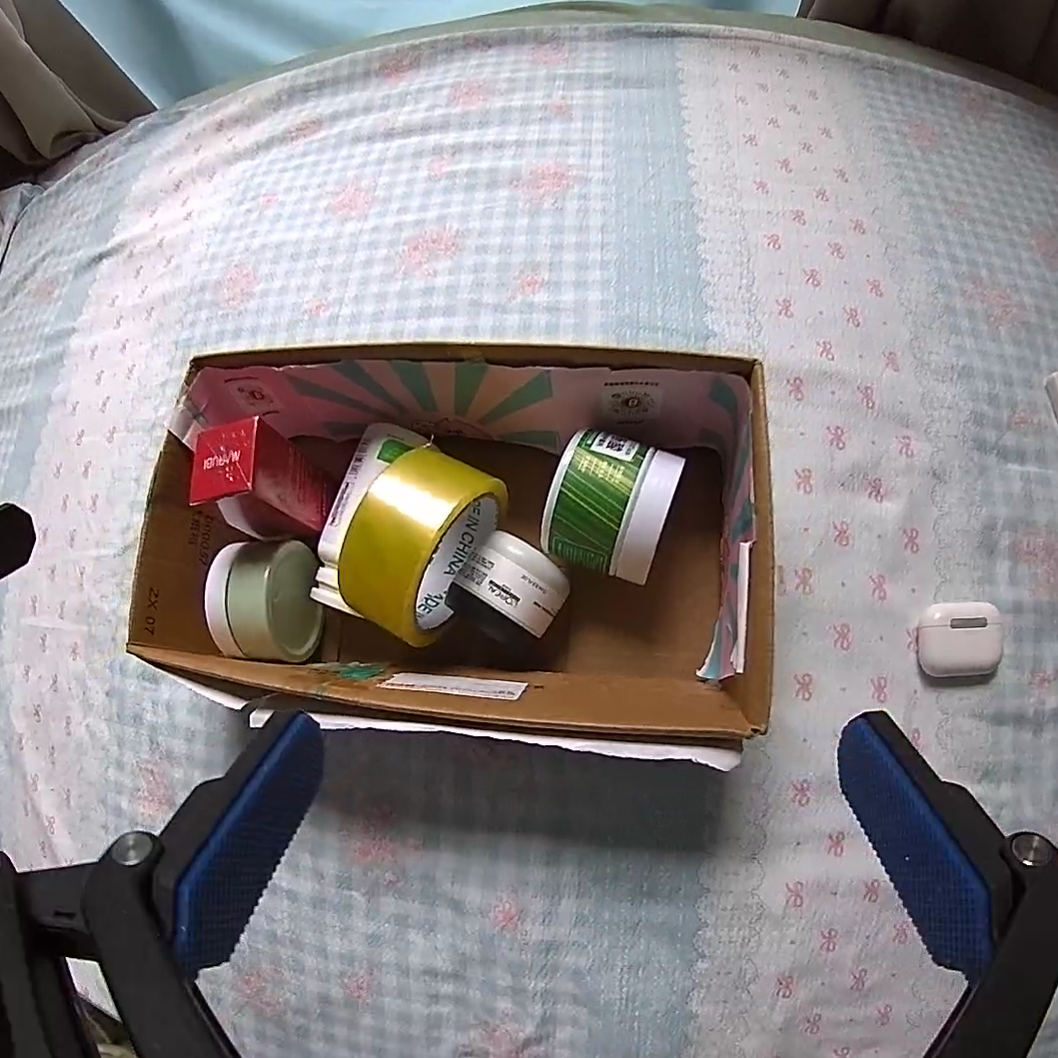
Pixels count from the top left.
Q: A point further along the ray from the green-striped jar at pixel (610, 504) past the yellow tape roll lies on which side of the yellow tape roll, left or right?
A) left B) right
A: A
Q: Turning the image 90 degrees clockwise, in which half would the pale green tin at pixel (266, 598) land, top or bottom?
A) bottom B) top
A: B
